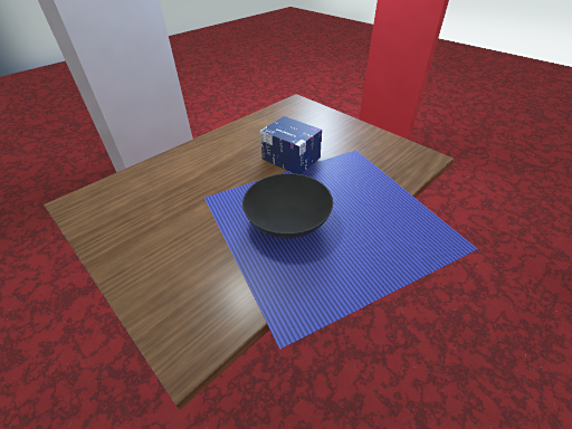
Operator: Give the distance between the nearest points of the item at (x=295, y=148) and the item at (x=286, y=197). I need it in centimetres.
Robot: 6.9
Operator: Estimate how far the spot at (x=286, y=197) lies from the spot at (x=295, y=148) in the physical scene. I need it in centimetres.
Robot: 13.0
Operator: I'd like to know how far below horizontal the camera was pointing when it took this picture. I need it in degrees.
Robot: 44
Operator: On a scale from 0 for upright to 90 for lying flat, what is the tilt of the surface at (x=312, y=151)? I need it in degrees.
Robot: 0
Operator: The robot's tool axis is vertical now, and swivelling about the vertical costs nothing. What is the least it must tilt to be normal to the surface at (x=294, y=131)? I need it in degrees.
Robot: 0
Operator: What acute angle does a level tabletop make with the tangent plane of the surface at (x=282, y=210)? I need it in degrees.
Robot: 2
